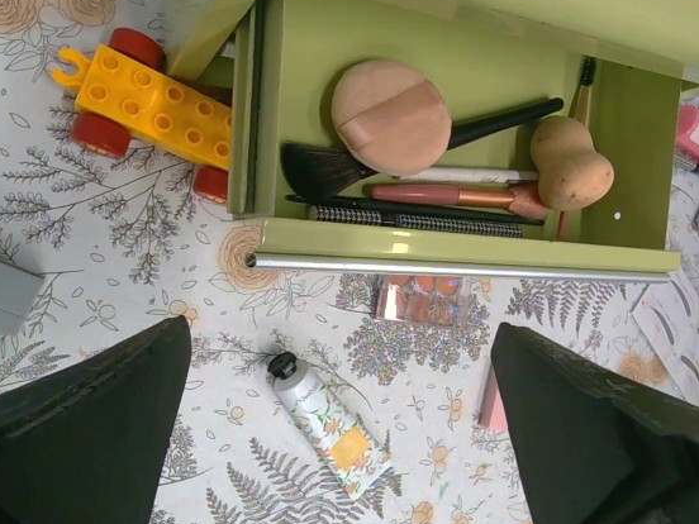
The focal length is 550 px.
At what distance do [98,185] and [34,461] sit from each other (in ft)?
0.79

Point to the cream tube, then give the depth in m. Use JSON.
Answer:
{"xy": [332, 423], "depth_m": 0.332}

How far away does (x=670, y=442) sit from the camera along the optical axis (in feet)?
0.24

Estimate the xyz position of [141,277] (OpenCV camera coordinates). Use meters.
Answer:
(-0.114, 0.009, 0.297)

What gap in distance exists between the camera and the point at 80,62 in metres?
0.26

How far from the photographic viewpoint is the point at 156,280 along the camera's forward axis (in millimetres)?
300

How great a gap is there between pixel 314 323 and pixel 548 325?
0.20 m

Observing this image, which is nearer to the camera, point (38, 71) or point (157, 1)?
point (38, 71)

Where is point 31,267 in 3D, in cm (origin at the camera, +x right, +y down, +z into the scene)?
(-16.1, 0.3, 27.3)

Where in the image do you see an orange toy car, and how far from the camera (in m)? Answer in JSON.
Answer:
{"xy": [152, 106], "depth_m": 0.272}

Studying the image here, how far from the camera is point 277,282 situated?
1.091 ft

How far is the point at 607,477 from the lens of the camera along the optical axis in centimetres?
8.8

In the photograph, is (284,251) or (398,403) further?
(398,403)

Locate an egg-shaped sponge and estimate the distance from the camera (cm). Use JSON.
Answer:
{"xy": [569, 163], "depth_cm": 28.7}

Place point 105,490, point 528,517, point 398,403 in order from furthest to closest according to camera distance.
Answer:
1. point 528,517
2. point 398,403
3. point 105,490

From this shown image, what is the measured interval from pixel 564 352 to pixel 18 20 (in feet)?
0.97

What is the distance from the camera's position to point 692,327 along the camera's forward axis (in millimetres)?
525

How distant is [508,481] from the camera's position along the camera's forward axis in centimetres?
42.0

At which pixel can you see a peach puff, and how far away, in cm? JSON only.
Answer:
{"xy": [390, 114], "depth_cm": 25.1}

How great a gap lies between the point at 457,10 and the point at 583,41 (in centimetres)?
6.4

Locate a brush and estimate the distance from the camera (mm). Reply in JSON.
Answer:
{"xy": [317, 170], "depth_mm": 246}

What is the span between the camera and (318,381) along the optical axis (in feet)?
1.06
